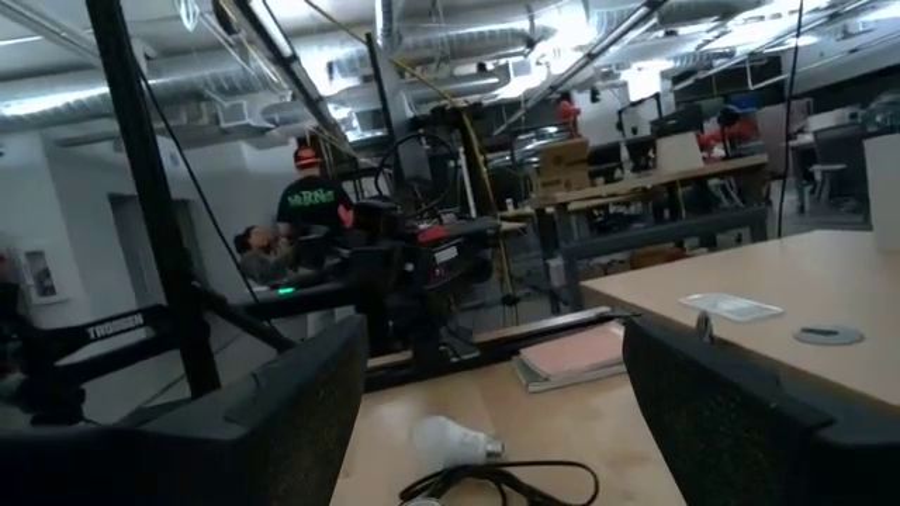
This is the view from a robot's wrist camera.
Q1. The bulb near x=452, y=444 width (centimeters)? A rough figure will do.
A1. 4 cm

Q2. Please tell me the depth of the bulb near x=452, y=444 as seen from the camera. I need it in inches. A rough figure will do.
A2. 18 in

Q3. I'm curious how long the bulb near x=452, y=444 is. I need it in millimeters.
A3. 76 mm

